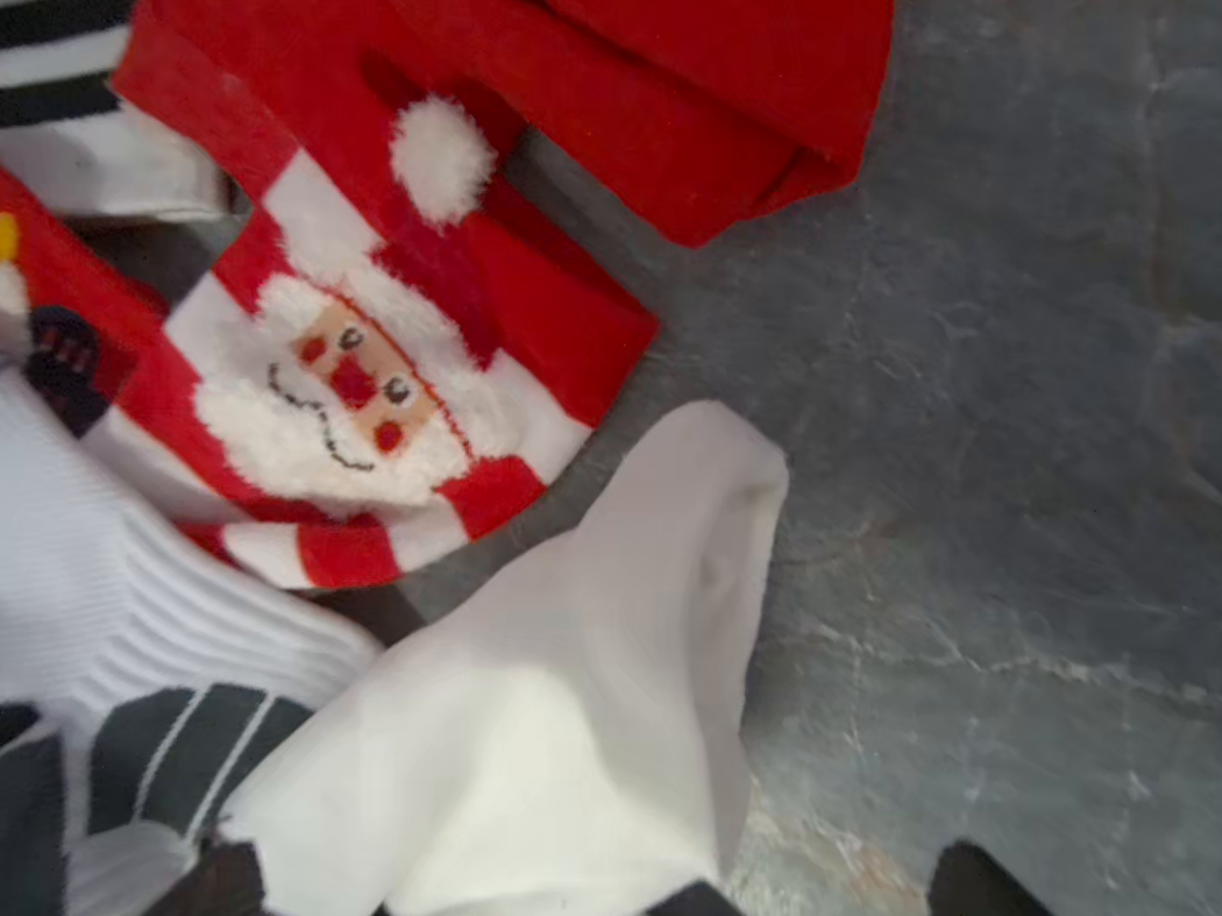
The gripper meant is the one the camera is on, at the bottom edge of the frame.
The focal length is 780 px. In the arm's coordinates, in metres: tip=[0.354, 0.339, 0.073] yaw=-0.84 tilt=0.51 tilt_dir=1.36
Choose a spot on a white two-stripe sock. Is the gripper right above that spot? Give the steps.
White two-stripe sock: at (552, 694)
Spot straight below the gripper: (643, 800)
Offset right in the picture ≈ -0.014 m
Offset up in the picture ≈ 0.014 m
Picture right, in the arm's axes = (cos(yaw), sin(yaw)) = (cos(-0.84), sin(-0.84)) = (0.667, -0.745)
Picture up, in the arm's axes = (-sin(yaw), cos(yaw)) = (0.745, 0.667)
Move = offset right × picture right + offset up × picture up = -0.014 × (0.667, -0.745) + 0.014 × (0.745, 0.667) = (0.001, 0.020) m
New position = tip + move = (0.354, 0.339) + (0.001, 0.020) = (0.355, 0.359) m
Distance to move = √(0.001² + 0.020²) = 0.02002 m
Lined up (within 0.02 m)? 0.02002 ≥ 0.02, so no
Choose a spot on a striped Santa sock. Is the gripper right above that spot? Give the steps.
Striped Santa sock: at (359, 390)
Spot straight below the gripper: (643, 800)
Offset right in the picture ≈ -0.061 m
Offset up in the picture ≈ 0.058 m
Picture right, in the arm's axes = (cos(yaw), sin(yaw)) = (cos(-0.84), sin(-0.84)) = (0.667, -0.745)
Picture up, in the arm's axes = (-sin(yaw), cos(yaw)) = (0.745, 0.667)
Move = offset right × picture right + offset up × picture up = -0.061 × (0.667, -0.745) + 0.058 × (0.745, 0.667) = (0.003, 0.084) m
New position = tip + move = (0.354, 0.339) + (0.003, 0.084) = (0.357, 0.423) m
Distance to move = √(0.003² + 0.084²) = 0.084 m
Lined up (within 0.02 m)? 0.084 ≥ 0.02, so no
